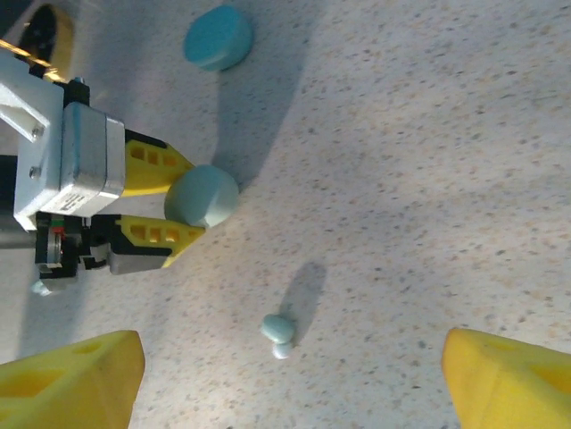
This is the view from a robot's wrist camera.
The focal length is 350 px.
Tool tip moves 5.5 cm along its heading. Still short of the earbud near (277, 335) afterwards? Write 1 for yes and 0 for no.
1
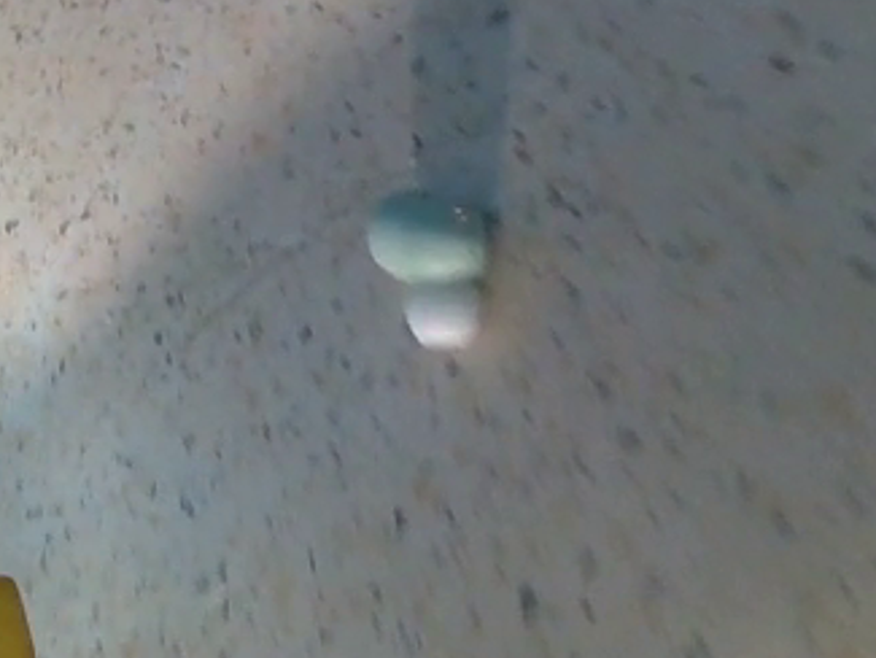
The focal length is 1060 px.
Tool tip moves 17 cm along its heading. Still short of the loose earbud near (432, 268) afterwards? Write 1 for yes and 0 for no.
0
